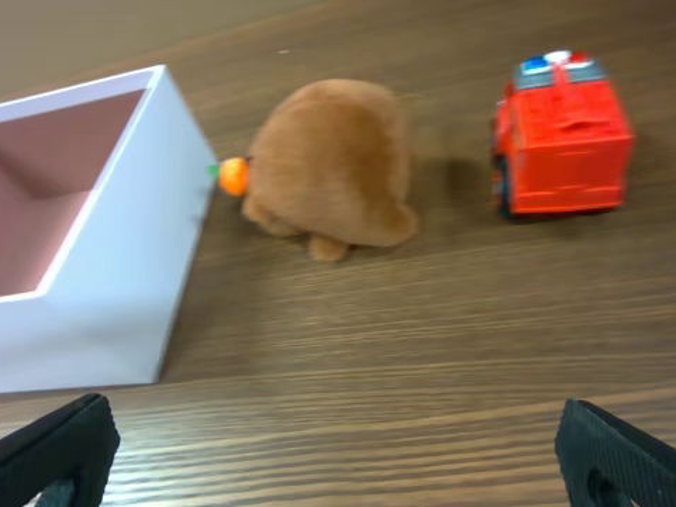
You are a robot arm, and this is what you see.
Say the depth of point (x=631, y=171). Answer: ~10.7 in
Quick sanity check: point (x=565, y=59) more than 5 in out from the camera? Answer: yes
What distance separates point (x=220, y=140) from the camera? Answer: ~15.8 in
